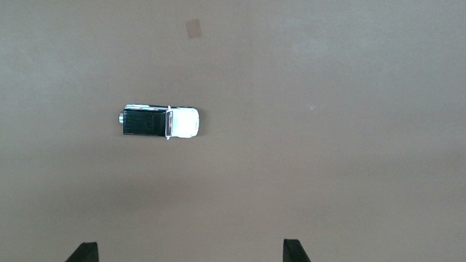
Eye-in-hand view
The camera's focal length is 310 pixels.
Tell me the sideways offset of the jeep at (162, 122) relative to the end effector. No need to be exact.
Seen from the wrist camera, the jeep at (162, 122) is offset from the fingertips by 7 cm to the left.

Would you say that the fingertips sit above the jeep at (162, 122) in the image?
No.

